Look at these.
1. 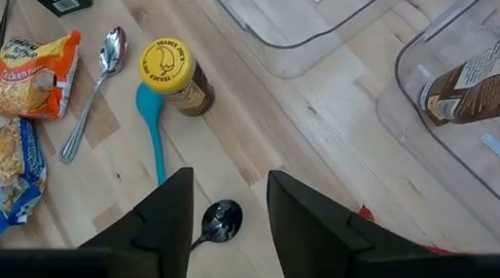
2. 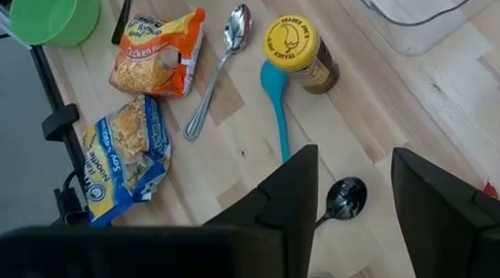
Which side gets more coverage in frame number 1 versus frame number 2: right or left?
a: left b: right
b
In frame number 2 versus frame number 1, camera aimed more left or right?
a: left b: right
a
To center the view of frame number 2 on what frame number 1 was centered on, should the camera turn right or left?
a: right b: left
a
